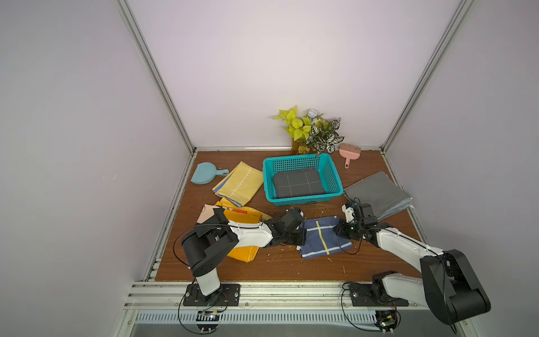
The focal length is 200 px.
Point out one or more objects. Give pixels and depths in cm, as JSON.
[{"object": "dark grey checked pillowcase", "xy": [305, 181], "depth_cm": 106.7}, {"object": "artificial potted plant", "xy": [306, 140], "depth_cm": 93.2}, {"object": "olive yellow zigzag pillowcase", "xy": [238, 186], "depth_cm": 105.0}, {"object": "teal plastic perforated basket", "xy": [312, 177], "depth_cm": 107.5}]
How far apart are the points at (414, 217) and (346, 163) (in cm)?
41.9
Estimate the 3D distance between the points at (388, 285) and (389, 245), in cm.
14.1
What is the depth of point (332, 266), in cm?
81.5
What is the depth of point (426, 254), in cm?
46.8
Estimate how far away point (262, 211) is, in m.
0.97
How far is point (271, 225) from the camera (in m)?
0.69
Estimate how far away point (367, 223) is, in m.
0.71
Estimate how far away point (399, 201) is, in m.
0.98
